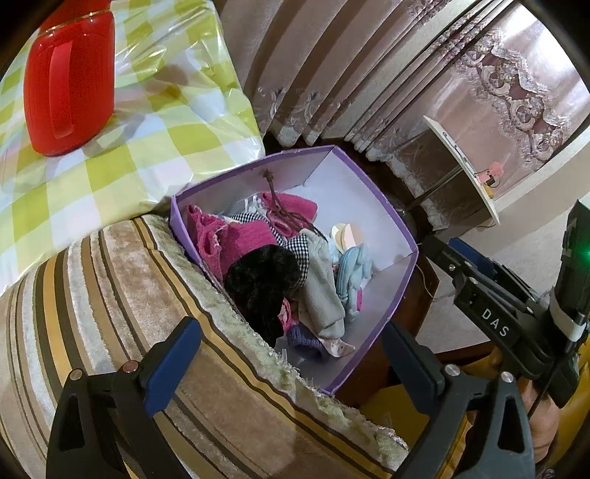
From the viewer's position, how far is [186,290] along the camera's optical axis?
123 millimetres

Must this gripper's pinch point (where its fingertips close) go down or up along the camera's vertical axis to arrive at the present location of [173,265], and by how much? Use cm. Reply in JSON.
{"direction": "up", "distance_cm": 2.7}

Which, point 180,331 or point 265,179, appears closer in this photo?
point 180,331

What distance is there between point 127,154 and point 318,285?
0.269m

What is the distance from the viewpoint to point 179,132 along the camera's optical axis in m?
0.232

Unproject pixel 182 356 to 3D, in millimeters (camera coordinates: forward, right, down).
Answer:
(77, -44, 41)

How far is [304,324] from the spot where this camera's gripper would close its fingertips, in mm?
120

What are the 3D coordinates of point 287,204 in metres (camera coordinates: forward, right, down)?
(0.322, -0.007, -0.071)

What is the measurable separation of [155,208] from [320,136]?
142.7 centimetres

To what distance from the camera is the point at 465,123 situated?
1.029 metres

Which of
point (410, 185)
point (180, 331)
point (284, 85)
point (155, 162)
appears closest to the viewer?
point (180, 331)

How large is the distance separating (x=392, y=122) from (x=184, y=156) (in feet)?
5.233

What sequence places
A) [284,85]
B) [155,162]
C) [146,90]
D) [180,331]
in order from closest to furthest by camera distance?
[180,331]
[155,162]
[146,90]
[284,85]

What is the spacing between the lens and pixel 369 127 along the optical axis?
140.4 cm

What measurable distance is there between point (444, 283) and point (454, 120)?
3.820 ft

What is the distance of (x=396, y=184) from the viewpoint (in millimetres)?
1657

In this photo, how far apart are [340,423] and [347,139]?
1.796m

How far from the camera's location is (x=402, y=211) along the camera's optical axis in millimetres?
1462

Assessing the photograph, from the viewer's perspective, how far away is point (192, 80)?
0.819ft

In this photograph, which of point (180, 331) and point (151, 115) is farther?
point (151, 115)

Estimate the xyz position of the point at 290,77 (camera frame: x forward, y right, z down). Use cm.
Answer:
(68.9, -0.5, -68.8)

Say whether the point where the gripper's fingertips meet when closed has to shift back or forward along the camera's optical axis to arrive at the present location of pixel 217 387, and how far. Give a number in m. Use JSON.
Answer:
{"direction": "back", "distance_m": 0.048}

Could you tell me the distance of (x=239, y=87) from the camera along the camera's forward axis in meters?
0.299

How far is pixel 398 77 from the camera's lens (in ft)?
3.380

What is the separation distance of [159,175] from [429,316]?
4.625 feet

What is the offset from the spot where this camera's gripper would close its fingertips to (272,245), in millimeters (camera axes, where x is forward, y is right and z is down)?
(90, -18, -42)

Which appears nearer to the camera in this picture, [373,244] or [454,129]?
[373,244]
